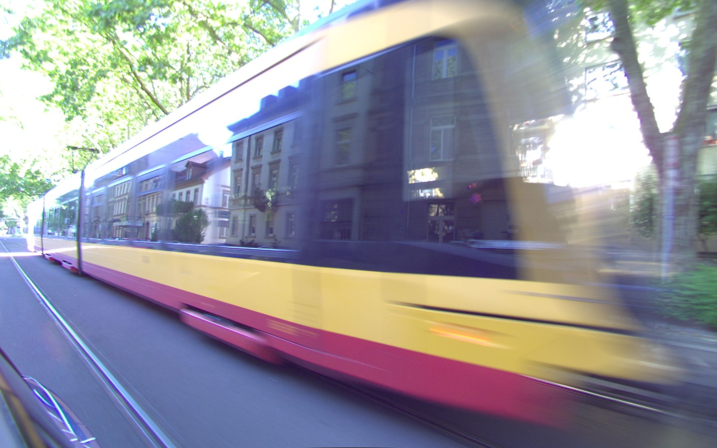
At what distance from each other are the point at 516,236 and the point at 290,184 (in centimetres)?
622

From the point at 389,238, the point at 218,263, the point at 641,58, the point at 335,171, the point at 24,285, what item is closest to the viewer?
the point at 641,58

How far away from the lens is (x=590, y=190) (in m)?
1.78

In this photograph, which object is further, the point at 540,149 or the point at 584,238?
the point at 540,149

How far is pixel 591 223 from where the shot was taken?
1.78 metres

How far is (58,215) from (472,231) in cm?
1696

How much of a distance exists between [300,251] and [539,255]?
1881mm

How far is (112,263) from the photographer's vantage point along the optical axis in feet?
25.5

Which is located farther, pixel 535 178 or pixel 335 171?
pixel 335 171

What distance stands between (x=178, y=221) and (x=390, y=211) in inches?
143

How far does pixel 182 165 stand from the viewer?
518 centimetres

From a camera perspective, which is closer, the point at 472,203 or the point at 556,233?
the point at 556,233

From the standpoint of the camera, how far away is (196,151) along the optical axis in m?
4.83

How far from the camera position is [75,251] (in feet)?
36.1

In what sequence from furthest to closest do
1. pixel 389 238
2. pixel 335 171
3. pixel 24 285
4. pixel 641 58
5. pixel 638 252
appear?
pixel 24 285
pixel 335 171
pixel 389 238
pixel 641 58
pixel 638 252

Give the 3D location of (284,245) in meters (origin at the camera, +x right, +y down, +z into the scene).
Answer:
(-0.65, 0.21, 3.58)

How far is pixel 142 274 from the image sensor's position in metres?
6.23

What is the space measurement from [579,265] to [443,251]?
2.27 ft

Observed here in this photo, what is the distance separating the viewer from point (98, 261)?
8872mm

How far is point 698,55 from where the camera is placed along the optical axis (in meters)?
1.62

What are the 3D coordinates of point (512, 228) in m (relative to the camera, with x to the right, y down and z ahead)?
(0.86, 0.03, 2.02)

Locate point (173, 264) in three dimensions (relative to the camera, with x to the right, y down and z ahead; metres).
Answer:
(-2.54, 0.57, 5.25)

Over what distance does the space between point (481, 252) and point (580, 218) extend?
518mm
